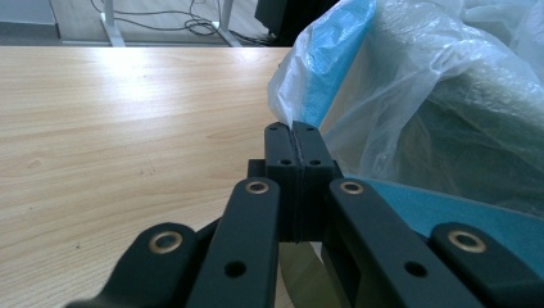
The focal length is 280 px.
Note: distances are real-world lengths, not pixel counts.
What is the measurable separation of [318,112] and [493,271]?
102mm

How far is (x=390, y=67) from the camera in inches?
5.33

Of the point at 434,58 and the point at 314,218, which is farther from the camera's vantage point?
the point at 434,58

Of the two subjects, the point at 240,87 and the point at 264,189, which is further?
the point at 240,87

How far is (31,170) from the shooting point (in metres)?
0.229

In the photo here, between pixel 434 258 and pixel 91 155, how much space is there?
28.3cm

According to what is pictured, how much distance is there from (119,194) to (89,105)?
0.414ft

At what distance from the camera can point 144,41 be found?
1.656 meters

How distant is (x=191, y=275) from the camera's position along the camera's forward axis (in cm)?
6.0

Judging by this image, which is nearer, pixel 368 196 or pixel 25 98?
pixel 368 196

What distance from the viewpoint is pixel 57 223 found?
205 millimetres

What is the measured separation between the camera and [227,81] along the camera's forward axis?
419mm

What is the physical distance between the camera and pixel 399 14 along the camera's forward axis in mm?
140

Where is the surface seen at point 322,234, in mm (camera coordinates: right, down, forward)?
(16, 26, 90)

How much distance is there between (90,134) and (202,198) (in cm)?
13.0

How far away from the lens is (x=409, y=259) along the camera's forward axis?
0.182ft

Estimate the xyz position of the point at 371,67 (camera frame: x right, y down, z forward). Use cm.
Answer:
(5.3, -4.6, 14.8)
